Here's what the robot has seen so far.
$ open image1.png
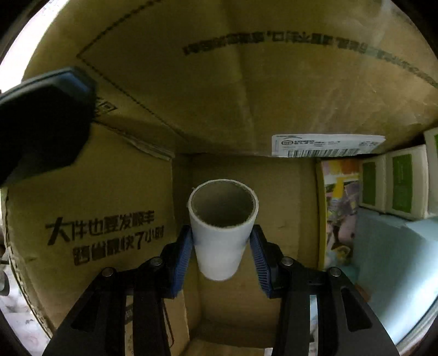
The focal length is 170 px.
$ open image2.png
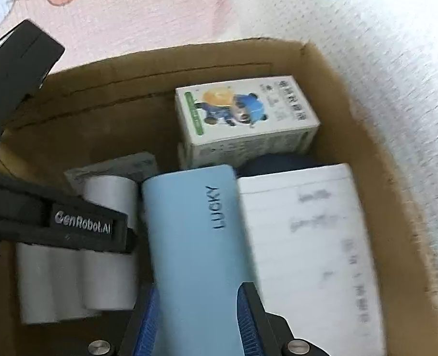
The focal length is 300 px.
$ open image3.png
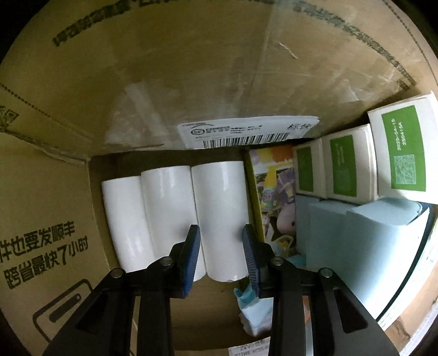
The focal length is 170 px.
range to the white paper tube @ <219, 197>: 12.4 cm.
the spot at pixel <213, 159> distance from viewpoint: 15.2 cm.
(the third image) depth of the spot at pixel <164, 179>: 12.1 cm.
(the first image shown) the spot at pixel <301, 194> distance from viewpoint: 15.1 cm.
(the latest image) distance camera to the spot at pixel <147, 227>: 13.4 cm.
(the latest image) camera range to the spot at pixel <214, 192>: 12.4 cm.
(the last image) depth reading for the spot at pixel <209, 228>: 12.8 cm.
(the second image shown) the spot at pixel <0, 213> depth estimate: 7.8 cm.
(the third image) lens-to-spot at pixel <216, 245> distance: 12.7 cm.
